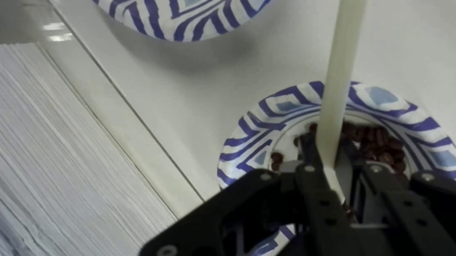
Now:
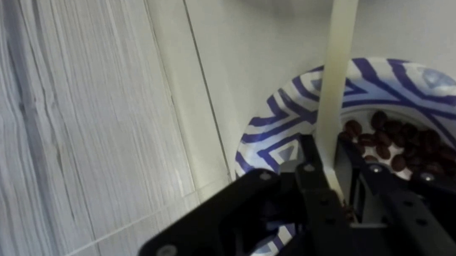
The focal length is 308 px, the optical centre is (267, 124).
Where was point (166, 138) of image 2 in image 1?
[145, 203]
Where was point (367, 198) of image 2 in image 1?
on the gripper
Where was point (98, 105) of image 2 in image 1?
[76, 211]
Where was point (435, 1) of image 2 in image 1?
[319, 23]
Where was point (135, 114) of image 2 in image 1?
[110, 200]
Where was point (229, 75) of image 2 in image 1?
[177, 129]
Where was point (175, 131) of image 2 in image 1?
[150, 193]
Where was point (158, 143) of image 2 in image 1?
[140, 212]
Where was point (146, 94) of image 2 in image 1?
[112, 176]
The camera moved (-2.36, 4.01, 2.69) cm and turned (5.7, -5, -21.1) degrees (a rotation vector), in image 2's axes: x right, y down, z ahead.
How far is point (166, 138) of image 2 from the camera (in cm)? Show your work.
In image 1: (145, 203)
Lens distortion: small
Corrected for the turn = (145, 203) rotated by (-5.7, 5, 21.1) degrees = (147, 188)
Shift in y = 188 - 138 = 50 px
Pixels from centre = 188 - 124 = 64 px
Depth = (focal length · move down - pixels from centre · move ahead) / shift = (308 · 4.01 - 64 · 2.69) / 50 = (1235.08 - 172.16) / 50 = 1062.92 / 50 = 21.3 cm
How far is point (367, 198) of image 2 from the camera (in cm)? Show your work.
In image 1: it moves with the camera, so can't triangulate
Depth ≈ 11.5 cm
